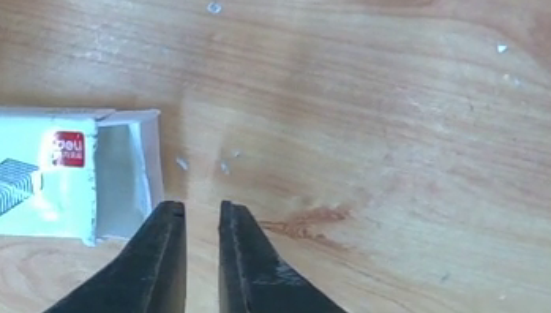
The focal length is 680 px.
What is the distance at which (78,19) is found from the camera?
165 mm

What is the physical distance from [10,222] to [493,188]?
119 mm

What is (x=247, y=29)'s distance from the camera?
16.6cm

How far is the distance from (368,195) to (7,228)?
0.090 m

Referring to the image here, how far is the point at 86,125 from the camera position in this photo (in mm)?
152

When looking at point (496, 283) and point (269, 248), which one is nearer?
point (269, 248)

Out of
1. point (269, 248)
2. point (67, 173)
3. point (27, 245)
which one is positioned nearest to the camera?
point (269, 248)

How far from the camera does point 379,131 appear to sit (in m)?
0.172

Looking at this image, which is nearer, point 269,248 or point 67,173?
point 269,248

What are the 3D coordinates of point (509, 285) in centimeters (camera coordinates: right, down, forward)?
(5.9, 3.3, 18.1)

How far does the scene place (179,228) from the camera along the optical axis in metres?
0.131

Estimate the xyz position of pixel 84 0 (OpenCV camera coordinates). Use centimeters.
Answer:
(-4.8, -3.9, 16.4)

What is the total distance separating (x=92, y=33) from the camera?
6.54 inches

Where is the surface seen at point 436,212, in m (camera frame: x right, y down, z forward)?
(0.040, 0.014, 0.176)

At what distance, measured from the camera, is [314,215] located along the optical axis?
0.580 feet

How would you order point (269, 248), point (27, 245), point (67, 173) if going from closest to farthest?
point (269, 248)
point (67, 173)
point (27, 245)

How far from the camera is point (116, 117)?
156mm

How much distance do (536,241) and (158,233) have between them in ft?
0.338

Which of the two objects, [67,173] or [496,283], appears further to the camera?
[496,283]

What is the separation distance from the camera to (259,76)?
169mm

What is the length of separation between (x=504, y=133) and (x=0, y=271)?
0.137 m

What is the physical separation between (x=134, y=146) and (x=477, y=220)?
8.8 centimetres

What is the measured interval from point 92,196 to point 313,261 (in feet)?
0.200
